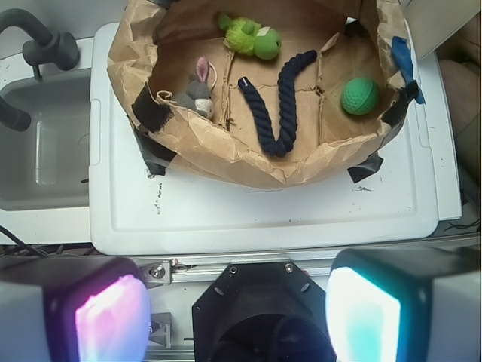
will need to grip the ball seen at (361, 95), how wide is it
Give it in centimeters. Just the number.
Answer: 3.8
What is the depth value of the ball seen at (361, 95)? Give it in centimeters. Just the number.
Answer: 25.5
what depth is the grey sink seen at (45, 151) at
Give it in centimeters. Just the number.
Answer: 32.3
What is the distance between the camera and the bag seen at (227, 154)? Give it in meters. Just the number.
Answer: 0.168
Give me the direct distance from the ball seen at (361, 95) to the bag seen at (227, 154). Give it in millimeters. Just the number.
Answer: 182
